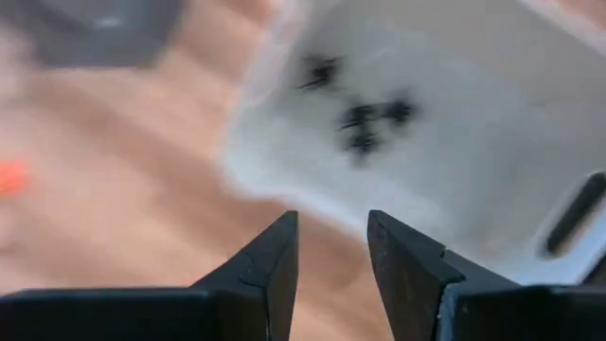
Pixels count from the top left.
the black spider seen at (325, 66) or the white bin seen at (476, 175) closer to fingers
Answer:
black spider
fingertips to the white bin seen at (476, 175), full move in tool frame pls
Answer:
right 11.7 cm, down 2.9 cm, forward 12.0 cm
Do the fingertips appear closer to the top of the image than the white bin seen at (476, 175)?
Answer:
no
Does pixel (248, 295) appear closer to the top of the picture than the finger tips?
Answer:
no
